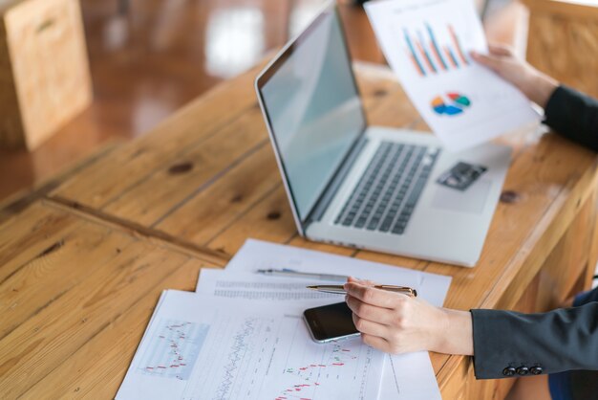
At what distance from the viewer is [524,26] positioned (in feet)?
12.3

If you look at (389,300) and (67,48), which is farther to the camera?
(67,48)

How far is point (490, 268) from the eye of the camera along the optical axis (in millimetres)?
1146

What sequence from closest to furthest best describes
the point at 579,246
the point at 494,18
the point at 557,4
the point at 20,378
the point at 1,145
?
1. the point at 20,378
2. the point at 579,246
3. the point at 557,4
4. the point at 1,145
5. the point at 494,18

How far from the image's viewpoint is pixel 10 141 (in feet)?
8.93

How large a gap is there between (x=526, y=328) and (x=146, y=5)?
131 inches

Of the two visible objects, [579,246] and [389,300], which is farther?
[579,246]

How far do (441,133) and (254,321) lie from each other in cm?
53

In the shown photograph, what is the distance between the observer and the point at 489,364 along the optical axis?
1.00 m

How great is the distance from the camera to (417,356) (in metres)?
0.98

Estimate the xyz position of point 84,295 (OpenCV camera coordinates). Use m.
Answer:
(-0.31, 0.14, 1.08)

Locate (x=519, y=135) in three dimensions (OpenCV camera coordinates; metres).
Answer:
(0.44, -0.13, 1.52)

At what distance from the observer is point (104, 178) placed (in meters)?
1.37

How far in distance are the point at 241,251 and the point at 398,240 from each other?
0.25 metres

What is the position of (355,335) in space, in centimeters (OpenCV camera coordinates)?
(8, 18, 101)

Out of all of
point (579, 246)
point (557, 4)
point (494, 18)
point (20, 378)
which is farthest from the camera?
point (494, 18)

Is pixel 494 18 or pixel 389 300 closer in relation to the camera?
pixel 389 300

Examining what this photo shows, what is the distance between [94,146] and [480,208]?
5.89ft

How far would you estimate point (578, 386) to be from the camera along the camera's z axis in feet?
3.81

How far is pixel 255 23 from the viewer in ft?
12.5

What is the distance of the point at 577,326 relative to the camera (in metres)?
1.02

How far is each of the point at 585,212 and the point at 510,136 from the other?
8.9 inches

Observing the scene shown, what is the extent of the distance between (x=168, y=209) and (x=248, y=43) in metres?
2.44
